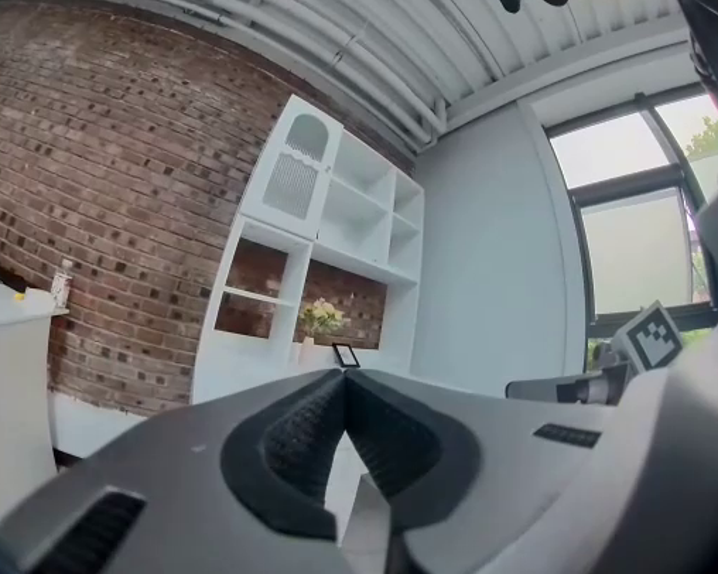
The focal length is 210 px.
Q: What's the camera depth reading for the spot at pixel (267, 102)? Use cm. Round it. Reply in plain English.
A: About 92 centimetres from the camera.
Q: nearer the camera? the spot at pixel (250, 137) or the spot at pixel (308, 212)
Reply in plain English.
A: It looks like the spot at pixel (308, 212) is nearer.
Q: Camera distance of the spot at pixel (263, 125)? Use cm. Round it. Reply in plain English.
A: Estimated at 92 centimetres.
